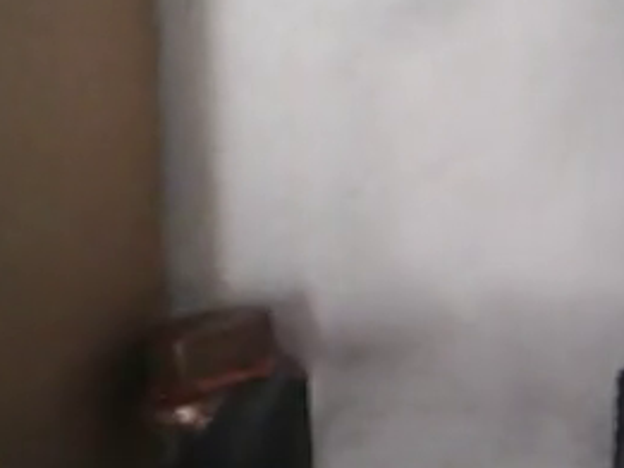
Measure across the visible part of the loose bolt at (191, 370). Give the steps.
Real size ≈ 1.6 cm
Endpoints: (145, 394), (275, 329)
Size in pixels = √((275 - 145)² + (394 - 329)²) = 145 px
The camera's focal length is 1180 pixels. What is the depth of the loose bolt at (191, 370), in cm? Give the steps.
Distance = focal length · real size / size in pixels = 1180 · 1.6 / 145 = 13.0 cm
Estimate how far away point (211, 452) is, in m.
0.098
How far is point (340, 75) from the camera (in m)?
0.141
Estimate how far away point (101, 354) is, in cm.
12.4
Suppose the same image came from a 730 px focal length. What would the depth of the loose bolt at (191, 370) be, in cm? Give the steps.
Distance = focal length · real size / size in pixels = 730 · 1.6 / 145 = 8.1 cm
